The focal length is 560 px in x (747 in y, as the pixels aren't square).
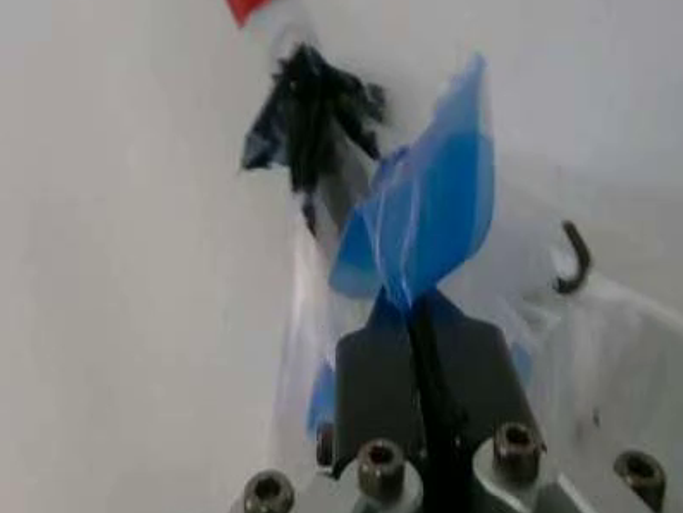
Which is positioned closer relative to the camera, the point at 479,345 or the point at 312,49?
the point at 479,345

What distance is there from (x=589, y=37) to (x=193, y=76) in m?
0.274

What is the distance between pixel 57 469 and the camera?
1.732 ft

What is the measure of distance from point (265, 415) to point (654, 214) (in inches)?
11.10

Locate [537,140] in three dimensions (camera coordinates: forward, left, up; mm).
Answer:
(341, -119, 52)

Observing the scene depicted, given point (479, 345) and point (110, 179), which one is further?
point (110, 179)

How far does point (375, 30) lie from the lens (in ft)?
1.226

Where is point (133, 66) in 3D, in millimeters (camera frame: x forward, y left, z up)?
(449, 164, 111)

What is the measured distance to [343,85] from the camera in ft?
1.188

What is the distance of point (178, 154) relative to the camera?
0.440 m

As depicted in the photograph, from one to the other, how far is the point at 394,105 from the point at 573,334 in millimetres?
155

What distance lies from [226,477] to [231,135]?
20.2 cm

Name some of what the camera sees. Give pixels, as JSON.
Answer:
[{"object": "garbage bag", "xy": [430, 209]}]

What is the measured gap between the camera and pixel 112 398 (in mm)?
490

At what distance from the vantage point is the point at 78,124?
1.565 ft

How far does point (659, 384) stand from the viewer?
0.996 ft

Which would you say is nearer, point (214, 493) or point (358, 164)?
point (358, 164)

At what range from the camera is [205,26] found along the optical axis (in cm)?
42.0
